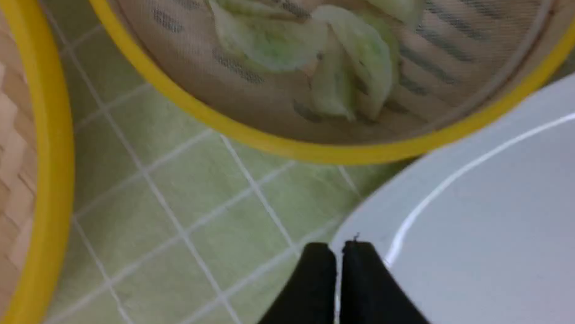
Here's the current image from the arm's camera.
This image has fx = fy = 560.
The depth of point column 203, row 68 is 0.28 m.
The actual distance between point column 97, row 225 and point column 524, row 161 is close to 0.24 m.
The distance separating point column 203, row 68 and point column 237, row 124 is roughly 0.04 m.
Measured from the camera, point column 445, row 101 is 0.29 m away.
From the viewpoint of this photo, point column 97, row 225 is 0.32 m away.
